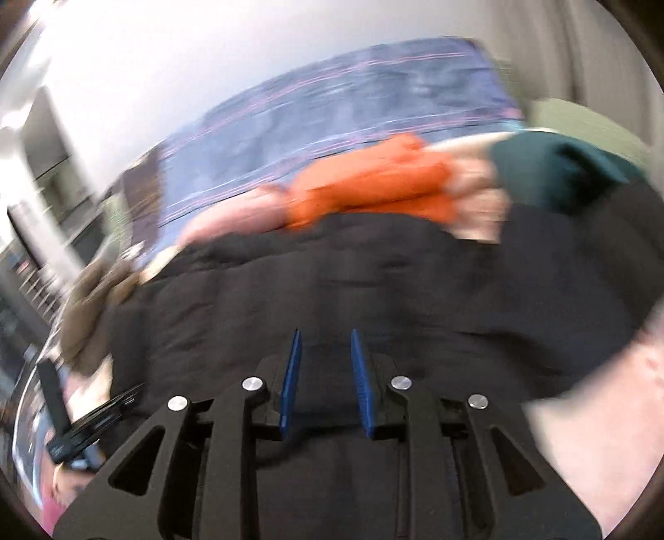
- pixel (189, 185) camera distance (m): 0.91
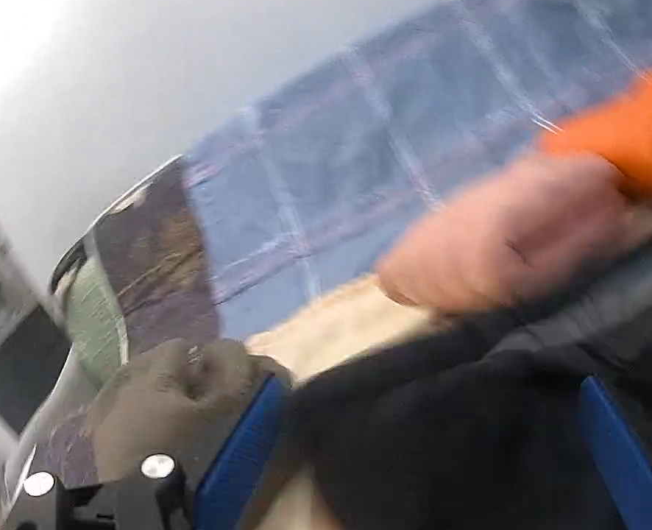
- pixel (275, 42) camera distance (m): 1.11
